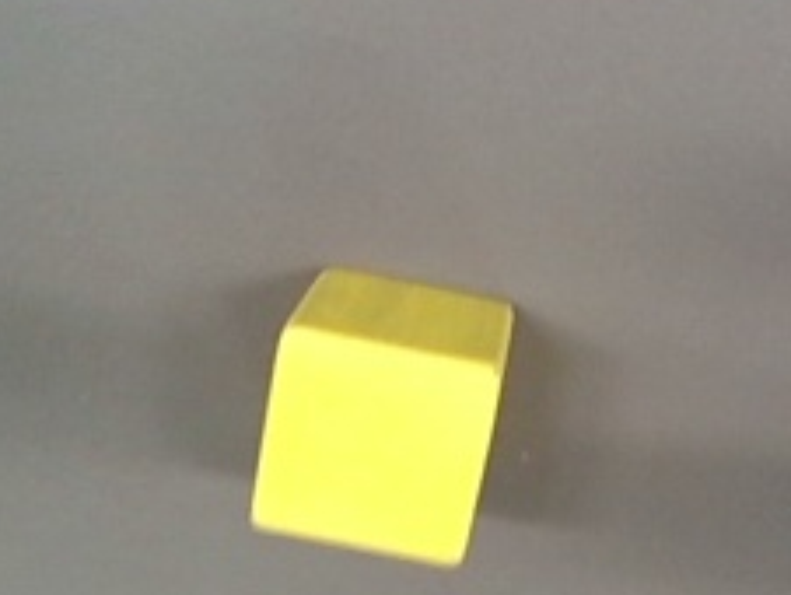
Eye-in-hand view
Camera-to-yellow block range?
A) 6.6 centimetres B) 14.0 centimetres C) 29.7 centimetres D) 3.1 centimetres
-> C) 29.7 centimetres
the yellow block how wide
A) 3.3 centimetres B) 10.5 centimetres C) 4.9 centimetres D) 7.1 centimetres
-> C) 4.9 centimetres
